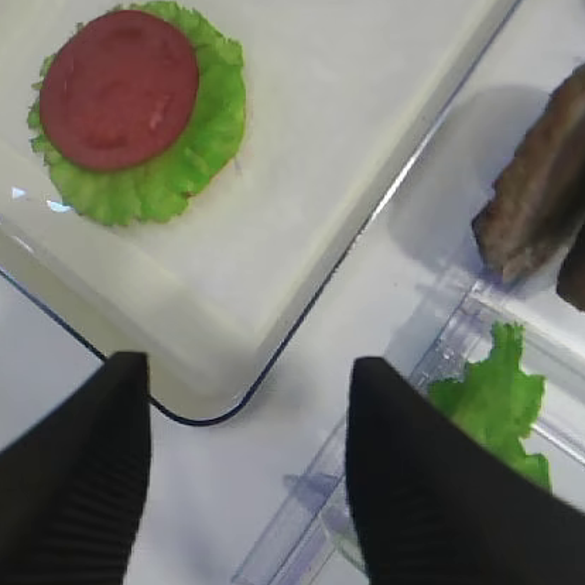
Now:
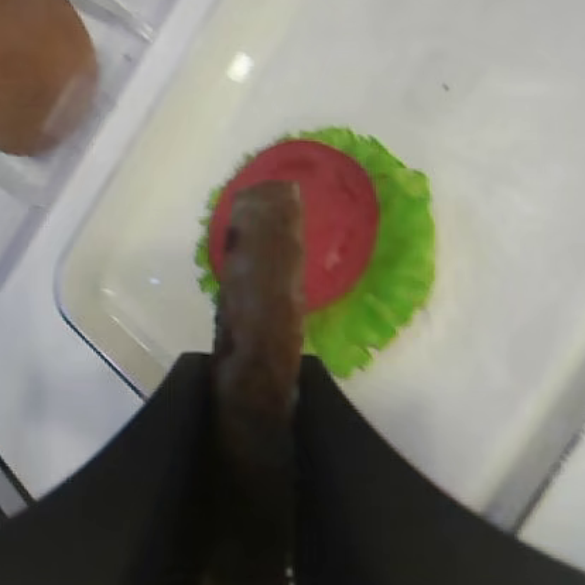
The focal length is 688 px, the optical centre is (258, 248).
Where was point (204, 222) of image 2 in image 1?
[37, 87]
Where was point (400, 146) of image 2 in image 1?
[221, 21]
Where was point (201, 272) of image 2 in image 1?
[33, 133]
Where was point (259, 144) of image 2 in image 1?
[92, 15]
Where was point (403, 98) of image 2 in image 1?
out of view
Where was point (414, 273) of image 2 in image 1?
[226, 129]
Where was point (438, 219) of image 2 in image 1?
[252, 87]
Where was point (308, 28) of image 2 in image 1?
out of view
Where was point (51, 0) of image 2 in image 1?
out of view
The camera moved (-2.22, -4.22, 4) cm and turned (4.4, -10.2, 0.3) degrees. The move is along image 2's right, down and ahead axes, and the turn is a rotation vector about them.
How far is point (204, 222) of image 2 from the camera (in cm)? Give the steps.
Same point in image 1: (37, 87)
Lens distortion: small
With the camera's turn undone = (37, 87) rotated by (-4.4, 10.2, -0.3) degrees = (168, 148)
Disparity in y = 148 − 222 = -74 px
Pixels from centre = 148 − 248 = -100 px
Depth = (focal length × move down − pixels from centre × move ahead) / disparity = (688 × (-4.22) − (-100) × 4) / (-74) = (-2903.36 − (-400)) / (-74) = -2503.36 / (-74) = 33.8 cm
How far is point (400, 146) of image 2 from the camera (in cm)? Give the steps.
Same point in image 1: (221, 21)
Lens distortion: small
With the camera's turn undone = (221, 21) rotated by (-4.4, 10.2, -0.3) degrees = (342, 77)
Disparity in y = 77 − 146 = -69 px
Pixels from centre = 77 − 248 = -171 px
Depth = (focal length × move down − pixels from centre × move ahead) / disparity = (688 × (-4.22) − (-171) × 4) / (-69) = (-2903.36 − (-684)) / (-69) = -2219.36 / (-69) = 32.2 cm
